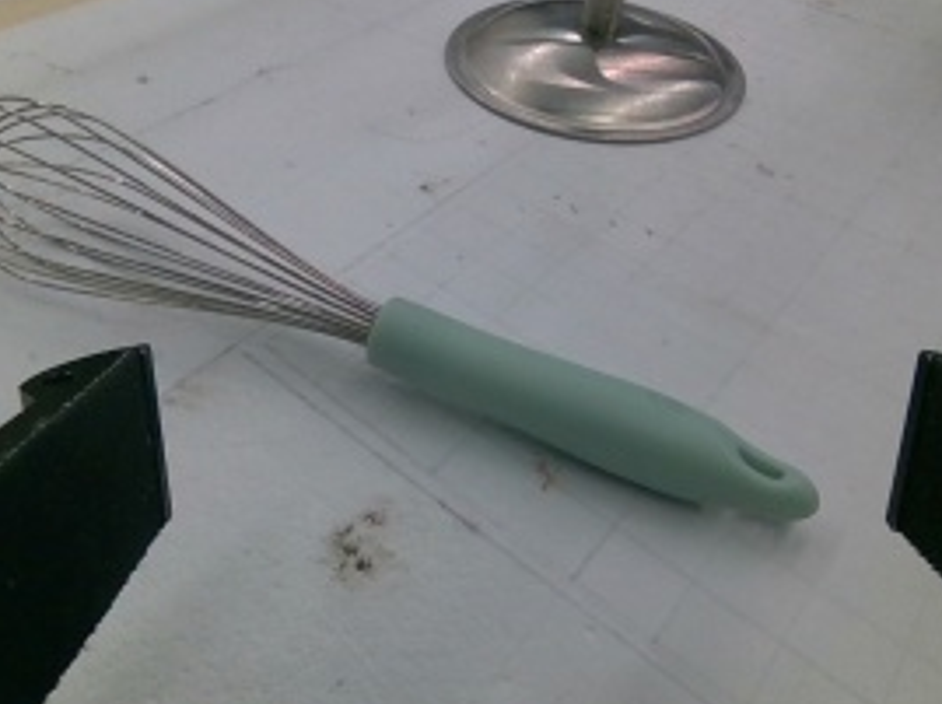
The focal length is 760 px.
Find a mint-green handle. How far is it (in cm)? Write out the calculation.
Pixel: (618, 425)
Edges: (376, 330), (818, 507)
Size in the image = sqrt((818 - 376)**2 + (507 - 330)**2) = 476 px
True size ~ 12.5 cm
Distance = focal length * true size / size in the image = 760 * 12.5 / 476 = 20.0 cm
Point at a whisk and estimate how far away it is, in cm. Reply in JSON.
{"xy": [92, 222], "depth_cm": 27.5}
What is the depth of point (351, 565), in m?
0.19
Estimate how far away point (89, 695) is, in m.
0.16
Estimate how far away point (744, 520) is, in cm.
20.3
